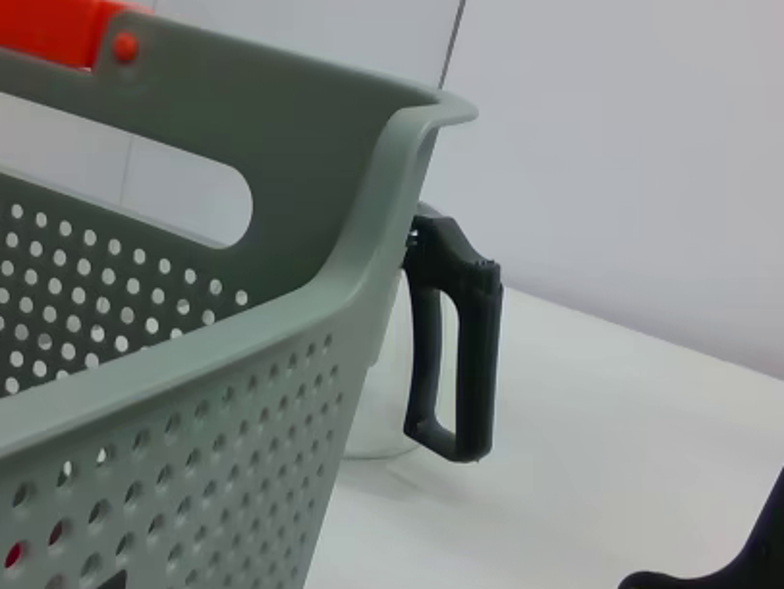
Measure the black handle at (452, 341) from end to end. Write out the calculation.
True size ≈ 10.7 cm
Edges: (452, 219), (452, 460)
Size in the image = 460 − 219 = 241 px
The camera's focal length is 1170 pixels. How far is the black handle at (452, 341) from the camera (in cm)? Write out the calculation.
Depth = focal length × true size / size in the image = 1170 × 10.7 / 241 = 51.9 cm
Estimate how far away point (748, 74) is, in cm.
80.9
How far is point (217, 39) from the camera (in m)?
0.354
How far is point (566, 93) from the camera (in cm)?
86.6
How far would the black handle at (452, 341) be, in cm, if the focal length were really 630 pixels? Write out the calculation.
Depth = focal length × true size / size in the image = 630 × 10.7 / 241 = 28.0 cm
